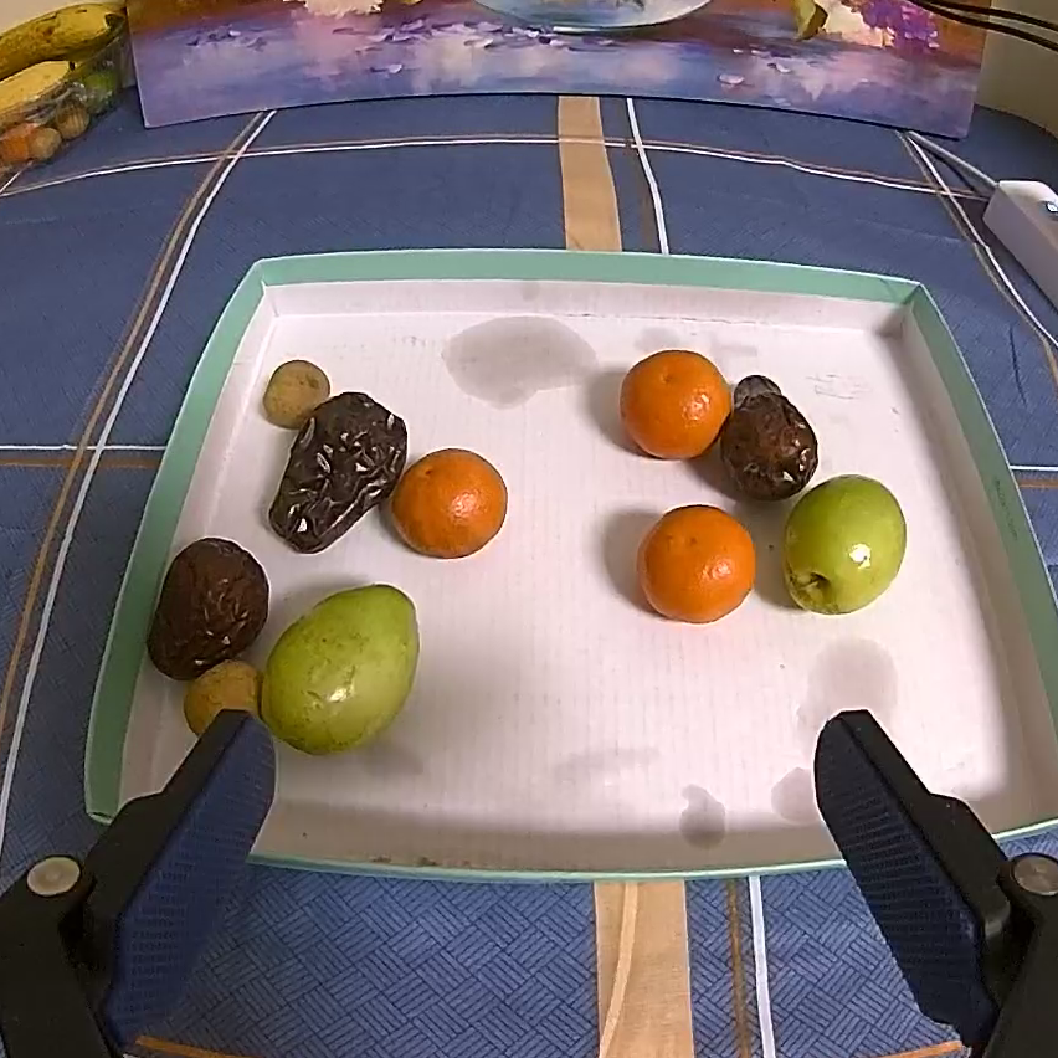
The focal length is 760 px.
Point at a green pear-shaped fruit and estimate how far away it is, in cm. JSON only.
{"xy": [345, 660], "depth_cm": 19.1}
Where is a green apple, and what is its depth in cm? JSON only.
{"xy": [850, 530], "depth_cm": 21.4}
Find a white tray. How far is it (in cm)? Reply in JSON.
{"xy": [574, 733], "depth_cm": 21.6}
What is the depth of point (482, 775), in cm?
20.8
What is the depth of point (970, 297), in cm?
33.4
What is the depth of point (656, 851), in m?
0.196
